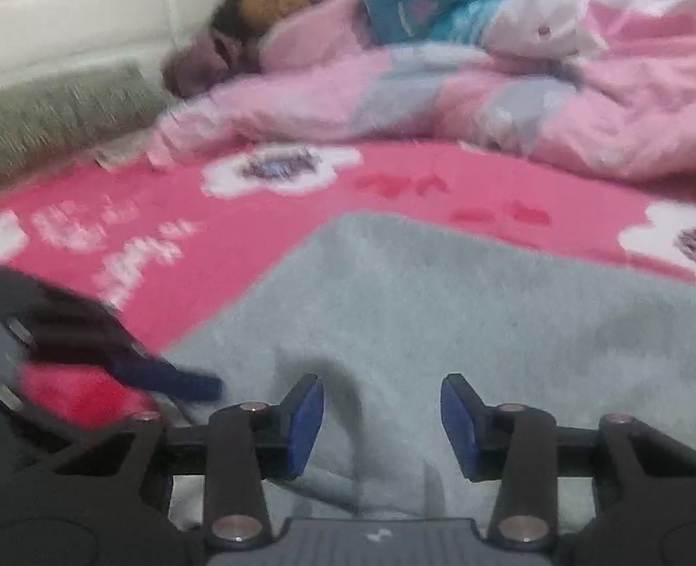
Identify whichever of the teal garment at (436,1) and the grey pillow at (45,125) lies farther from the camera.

the teal garment

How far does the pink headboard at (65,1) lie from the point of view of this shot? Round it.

0.88 m

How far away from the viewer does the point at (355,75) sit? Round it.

0.83 m

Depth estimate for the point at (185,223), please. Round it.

0.53 m

